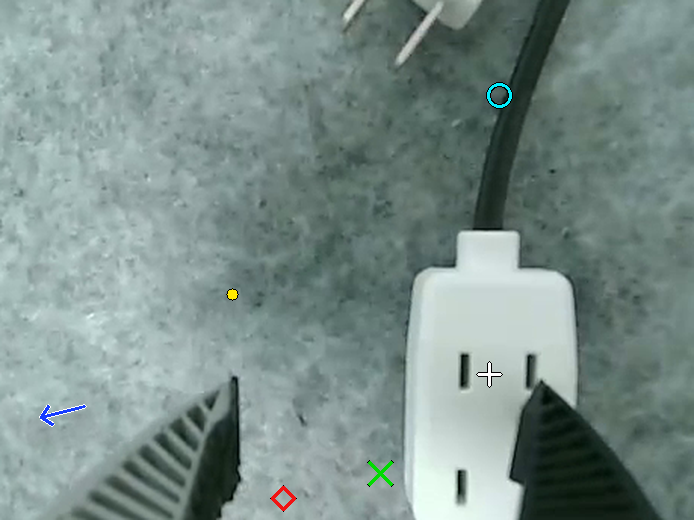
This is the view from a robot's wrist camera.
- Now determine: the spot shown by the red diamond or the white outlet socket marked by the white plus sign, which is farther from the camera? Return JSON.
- {"estimate": "spot shown by the red diamond"}
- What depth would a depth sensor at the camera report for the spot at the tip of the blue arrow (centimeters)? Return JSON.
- {"estimate_cm": 14.9}
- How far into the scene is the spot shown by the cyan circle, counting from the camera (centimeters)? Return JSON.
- {"estimate_cm": 14.0}
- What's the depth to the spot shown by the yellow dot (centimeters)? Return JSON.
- {"estimate_cm": 14.5}
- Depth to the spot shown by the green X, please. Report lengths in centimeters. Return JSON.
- {"estimate_cm": 14.5}
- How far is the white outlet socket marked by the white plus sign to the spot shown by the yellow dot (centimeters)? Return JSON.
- {"estimate_cm": 5.6}
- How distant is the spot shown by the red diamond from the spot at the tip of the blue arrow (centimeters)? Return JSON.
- {"estimate_cm": 5.7}
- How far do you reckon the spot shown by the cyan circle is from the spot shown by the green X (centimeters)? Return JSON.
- {"estimate_cm": 8.2}
